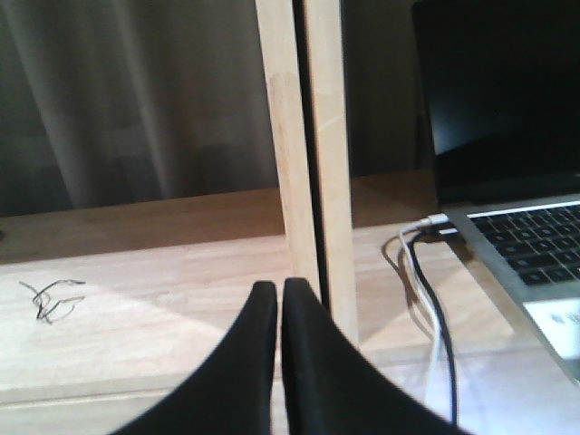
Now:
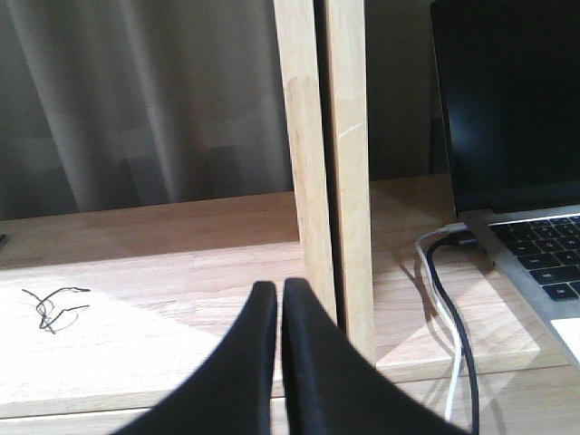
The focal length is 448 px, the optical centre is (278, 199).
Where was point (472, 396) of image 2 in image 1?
[451, 377]
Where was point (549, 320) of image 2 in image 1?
[523, 304]
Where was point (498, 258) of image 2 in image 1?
[477, 247]
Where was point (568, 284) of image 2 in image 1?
[542, 270]
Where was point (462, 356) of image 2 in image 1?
[441, 339]
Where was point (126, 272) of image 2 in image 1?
[120, 265]
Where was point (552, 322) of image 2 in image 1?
[526, 306]
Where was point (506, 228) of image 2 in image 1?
[484, 219]
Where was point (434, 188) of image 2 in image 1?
[419, 182]
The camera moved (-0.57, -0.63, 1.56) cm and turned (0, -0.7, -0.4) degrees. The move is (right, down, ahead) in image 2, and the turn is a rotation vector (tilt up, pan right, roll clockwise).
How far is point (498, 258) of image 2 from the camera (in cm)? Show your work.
Match in image 1: (477, 247)
Lens distortion: small
Without the rotation = (477, 247) rotated by (0, 0.7, 0.4) degrees = (483, 249)
Disparity in x = 483 - 498 = -15 px
Pixels from centre = 483 - 278 = 205 px
Depth = (focal length · move right - pixels from centre · move ahead) / disparity = (448 · (-0.57) - 205 · 1.56) / (-15) = (-255.36 - 319.8) / (-15) = -575.16 / (-15) = 38.3 cm
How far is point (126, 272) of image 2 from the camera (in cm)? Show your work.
Match in image 1: (120, 265)
Lens distortion: small
Without the rotation = (120, 265) rotated by (0, 0.7, 0.4) degrees = (126, 264)
Disparity in y = 264 - 272 = -8 px, too small to triangulate
Depth ≈ 45.0 cm
